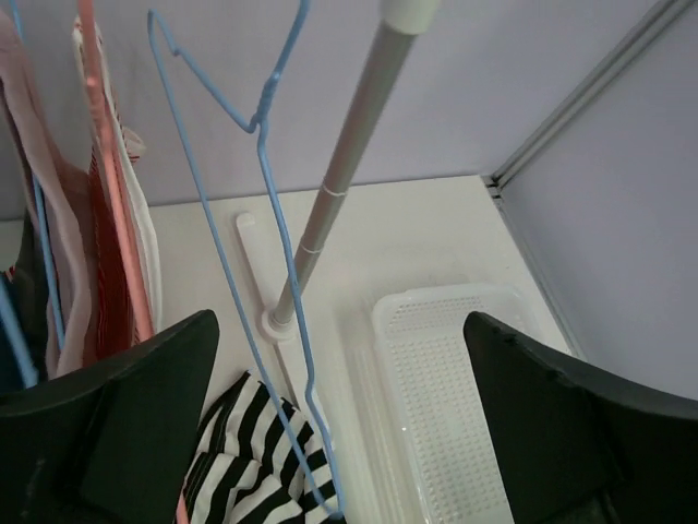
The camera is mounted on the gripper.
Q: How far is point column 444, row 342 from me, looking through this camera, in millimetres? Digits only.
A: 693
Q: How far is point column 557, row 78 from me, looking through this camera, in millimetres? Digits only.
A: 695
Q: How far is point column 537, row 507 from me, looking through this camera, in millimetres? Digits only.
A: 95
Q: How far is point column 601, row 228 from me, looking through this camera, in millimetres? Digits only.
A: 768
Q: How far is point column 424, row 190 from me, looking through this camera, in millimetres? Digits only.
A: 843
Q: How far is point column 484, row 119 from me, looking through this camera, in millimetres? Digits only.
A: 737
